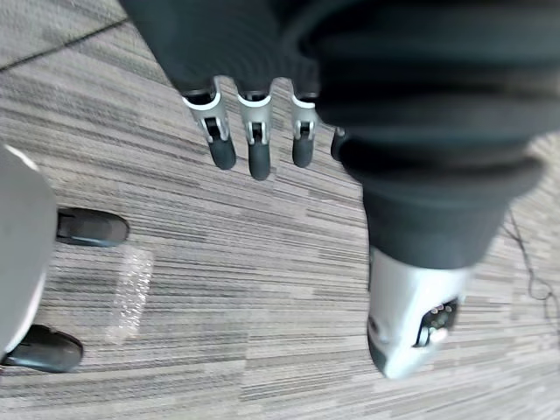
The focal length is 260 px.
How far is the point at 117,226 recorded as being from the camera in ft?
1.709

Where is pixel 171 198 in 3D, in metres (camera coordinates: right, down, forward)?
(-0.255, -0.041, 0.576)

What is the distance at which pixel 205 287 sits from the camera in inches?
24.16

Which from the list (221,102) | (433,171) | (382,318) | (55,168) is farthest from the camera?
(55,168)

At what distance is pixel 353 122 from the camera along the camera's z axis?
2.53 inches

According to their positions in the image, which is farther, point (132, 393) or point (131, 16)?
point (132, 393)

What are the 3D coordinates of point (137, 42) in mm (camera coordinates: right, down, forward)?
(-307, -356, 541)

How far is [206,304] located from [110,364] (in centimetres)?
20.5

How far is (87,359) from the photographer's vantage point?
507mm

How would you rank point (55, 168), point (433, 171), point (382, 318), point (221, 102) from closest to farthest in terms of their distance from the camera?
point (433, 171)
point (382, 318)
point (221, 102)
point (55, 168)

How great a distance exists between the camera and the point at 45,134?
477 mm

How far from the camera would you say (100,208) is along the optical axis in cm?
52.0

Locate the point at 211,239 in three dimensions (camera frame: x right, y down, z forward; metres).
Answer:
(-0.180, 0.052, 0.619)

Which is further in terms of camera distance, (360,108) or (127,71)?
(127,71)

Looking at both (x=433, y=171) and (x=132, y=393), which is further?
(x=132, y=393)

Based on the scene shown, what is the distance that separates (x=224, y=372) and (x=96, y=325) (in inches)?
11.67

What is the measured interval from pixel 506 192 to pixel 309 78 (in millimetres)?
58

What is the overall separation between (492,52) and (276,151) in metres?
0.669

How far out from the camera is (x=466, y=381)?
1092mm

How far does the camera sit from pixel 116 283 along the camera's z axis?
53.4 centimetres

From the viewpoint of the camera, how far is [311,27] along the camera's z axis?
62mm

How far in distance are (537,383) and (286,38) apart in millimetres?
2128

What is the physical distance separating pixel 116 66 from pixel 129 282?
0.433 meters
